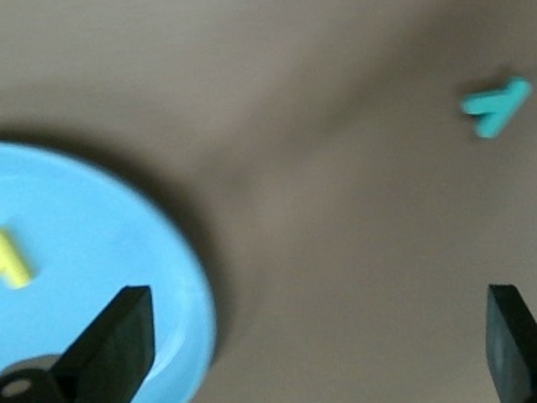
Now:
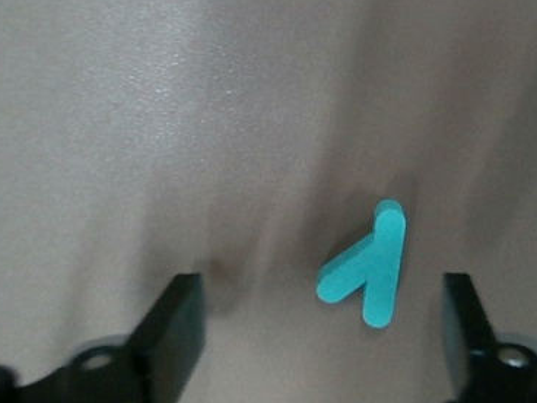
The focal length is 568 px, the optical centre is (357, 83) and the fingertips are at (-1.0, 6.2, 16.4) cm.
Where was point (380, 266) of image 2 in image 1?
[504, 108]
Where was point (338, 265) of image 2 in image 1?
[479, 97]
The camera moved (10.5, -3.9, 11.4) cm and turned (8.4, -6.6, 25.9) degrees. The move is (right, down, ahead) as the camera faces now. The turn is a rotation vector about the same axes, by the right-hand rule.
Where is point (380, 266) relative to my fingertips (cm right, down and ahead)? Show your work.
In image 1: (504, 108)
Lens distortion: small
With the camera's turn undone = (504, 108) rotated by (-8.4, 6.6, -25.9) degrees = (591, 107)
Parallax in x = 591 - 380 = 211 px
Pixels from centre = 591 - 357 = 234 px
Depth = (focal length · move right - pixels from centre · move ahead) / parallax = (568 · 10.5 - 234 · 11.4) / 211 = (5964 - 2667.6) / 211 = 3296.4 / 211 = 15.6 cm
Right of the camera = (x - centre x) · depth / focal length = (380 - 357) · 15.6 / 568 = 0.6 cm
Down from the camera = (y - centre y) · depth / focal length = (266 - 83) · 15.6 / 568 = 5.0 cm
Offset = (right, down, depth) - fingertips = (0.6, 5.0, 15.6) - (-1.0, 6.2, 16.4) = (1.6, -1.2, -0.8) cm
If I closed now, would that point be between the fingertips? maybe
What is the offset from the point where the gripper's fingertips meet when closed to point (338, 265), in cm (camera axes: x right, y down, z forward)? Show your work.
In image 1: (479, 97)
Lens distortion: small
With the camera's turn undone = (479, 97) rotated by (-8.4, 6.6, -25.9) degrees = (561, 108)
Parallax in x = 561 - 338 = 223 px
Pixels from centre = 561 - 357 = 204 px
Depth = (focal length · move right - pixels from centre · move ahead) / parallax = (568 · 10.5 - 204 · 11.4) / 223 = (5964 - 2325.6) / 223 = 3638.4 / 223 = 16.3 cm
Right of the camera = (x - centre x) · depth / focal length = (338 - 357) · 16.3 / 568 = -0.5 cm
Down from the camera = (y - centre y) · depth / focal length = (265 - 83) · 16.3 / 568 = 5.2 cm
Offset = (right, down, depth) - fingertips = (-0.5, 5.2, 16.3) - (-1.0, 6.2, 16.4) = (0.5, -1.0, -0.1) cm
If I closed now, would that point be between the fingertips? yes
